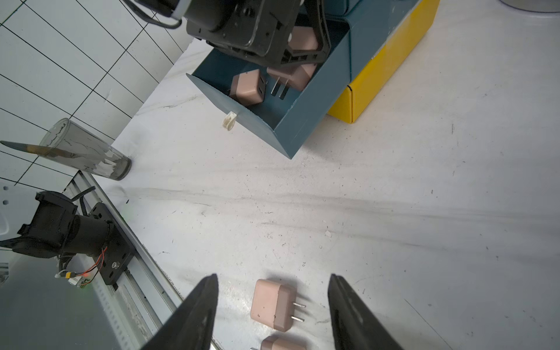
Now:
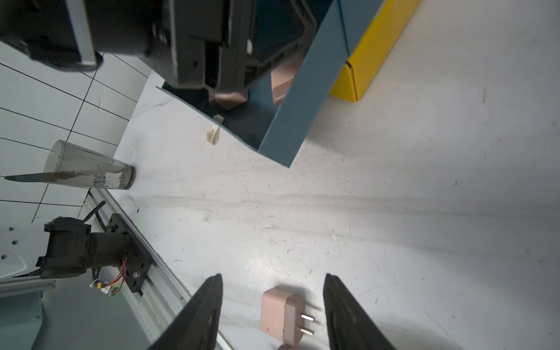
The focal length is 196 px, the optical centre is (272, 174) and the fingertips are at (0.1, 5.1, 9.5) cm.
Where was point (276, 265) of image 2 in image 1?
[270, 257]
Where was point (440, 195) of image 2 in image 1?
[419, 201]
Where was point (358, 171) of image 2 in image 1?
[352, 177]
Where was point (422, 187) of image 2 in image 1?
[405, 193]
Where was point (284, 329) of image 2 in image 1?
[276, 314]
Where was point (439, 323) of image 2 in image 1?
[418, 311]
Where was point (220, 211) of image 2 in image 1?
[218, 205]
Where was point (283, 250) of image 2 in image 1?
[278, 243]
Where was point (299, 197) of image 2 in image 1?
[298, 196]
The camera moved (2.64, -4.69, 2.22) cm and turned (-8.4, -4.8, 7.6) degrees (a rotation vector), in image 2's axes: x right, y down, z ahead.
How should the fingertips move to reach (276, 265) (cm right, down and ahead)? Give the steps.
In image 1: (270, 257)
Lens distortion: small
Without the rotation = (270, 257) rotated by (8.4, 4.8, -7.6) degrees = (295, 224)
Parallax in y = 224 - 265 = -41 px
Pixels from centre = 224 - 174 = 50 px
Depth = (focal length * move down - pixels from centre * move ahead) / parallax = (196 * (-4.69) - 50 * 2.22) / (-41) = (-919.24 - 111) / (-41) = -1030.24 / (-41) = 25.1 cm
Right of the camera ~ 0.5 cm
Down from the camera ~ 10.8 cm
From the fingertips = (right, down, depth) - fingertips = (0.5, 10.8, 25.1) - (0.1, 5.1, 9.5) = (0.4, 5.7, 15.6) cm
Between the fingers? no
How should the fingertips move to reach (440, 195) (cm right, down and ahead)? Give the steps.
In image 1: (419, 201)
Lens distortion: small
Without the rotation = (419, 201) rotated by (8.4, 4.8, -7.6) degrees = (447, 151)
Parallax in y = 151 - 195 = -44 px
Pixels from centre = 151 - 174 = -23 px
Depth = (focal length * move down - pixels from centre * move ahead) / parallax = (196 * (-4.69) - (-23) * 2.22) / (-44) = (-919.24 - (-51.06)) / (-44) = -868.18 / (-44) = 19.7 cm
Right of the camera = (x - centre x) * depth / focal length = (440 - 272) * 19.7 / 196 = 16.9 cm
Down from the camera = (y - centre y) * depth / focal length = (195 - 174) * 19.7 / 196 = 2.1 cm
From the fingertips = (right, down, depth) - fingertips = (16.9, 2.1, 19.7) - (0.1, 5.1, 9.5) = (16.8, -3.0, 10.2) cm
Between the fingers? no
